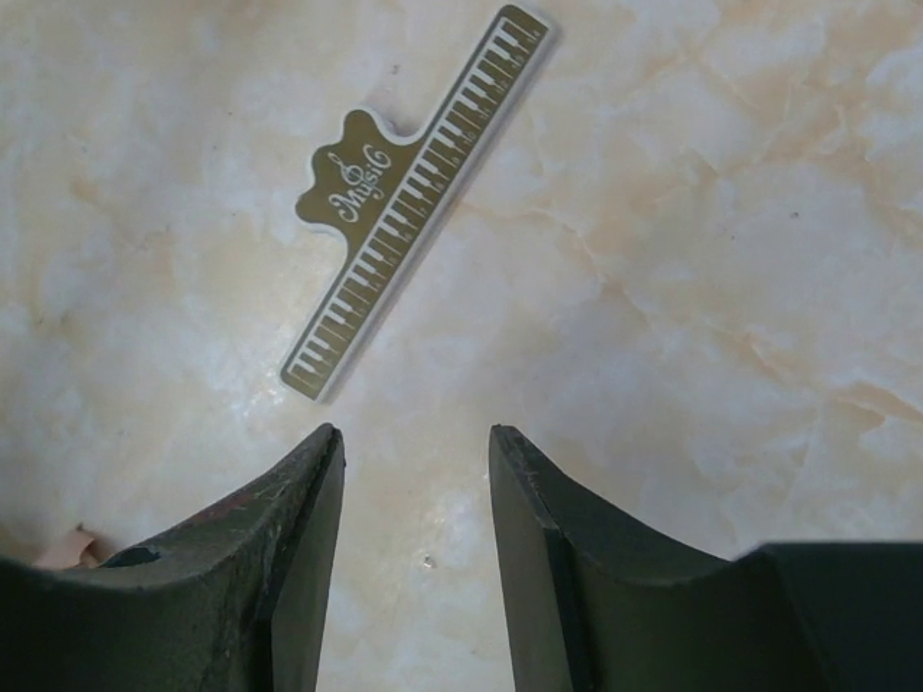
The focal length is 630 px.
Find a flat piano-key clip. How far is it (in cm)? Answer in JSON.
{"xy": [416, 202], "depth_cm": 20.7}
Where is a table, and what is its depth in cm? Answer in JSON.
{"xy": [416, 440], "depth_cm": 21.6}
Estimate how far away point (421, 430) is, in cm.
21.5
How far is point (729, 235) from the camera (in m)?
0.18
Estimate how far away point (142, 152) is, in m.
0.25
